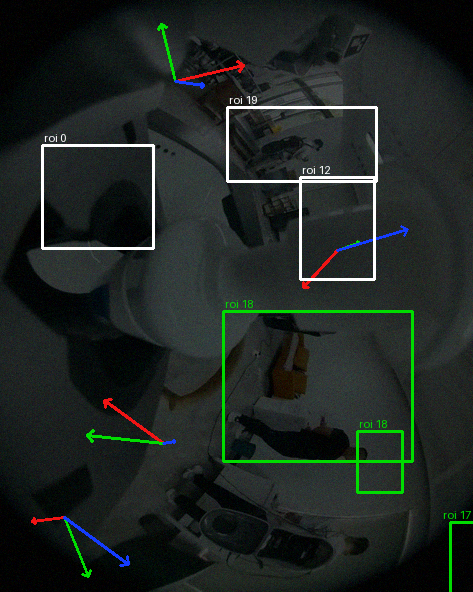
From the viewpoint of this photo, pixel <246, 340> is 6.1 feet away.
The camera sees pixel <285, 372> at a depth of 7.1 feet.
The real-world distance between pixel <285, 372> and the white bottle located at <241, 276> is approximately 8.7 feet.
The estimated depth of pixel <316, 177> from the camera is 9.6 feet.
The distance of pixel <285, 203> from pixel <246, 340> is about 11.2 feet.
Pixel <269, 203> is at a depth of 10.2 feet.
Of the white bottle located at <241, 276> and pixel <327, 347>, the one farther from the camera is pixel <327, 347>.
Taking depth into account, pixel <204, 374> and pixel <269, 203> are 12.3 feet apart.
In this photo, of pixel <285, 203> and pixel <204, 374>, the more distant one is pixel <285, 203>.
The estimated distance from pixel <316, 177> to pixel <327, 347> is 15.7 feet.
